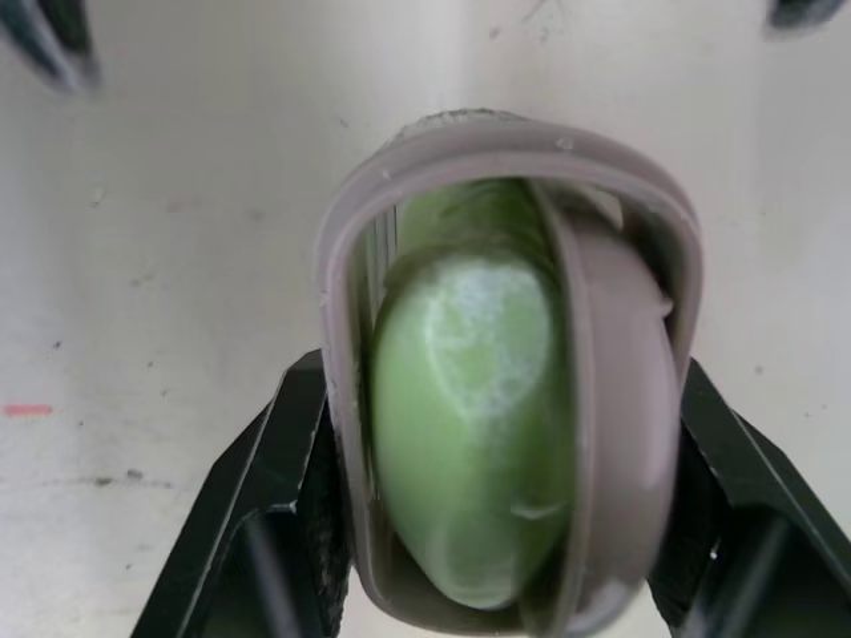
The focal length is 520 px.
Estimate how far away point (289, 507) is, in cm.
5.7
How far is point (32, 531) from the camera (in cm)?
13.8
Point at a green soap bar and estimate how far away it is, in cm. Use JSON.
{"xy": [471, 386], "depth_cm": 5.5}
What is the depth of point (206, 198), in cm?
12.7
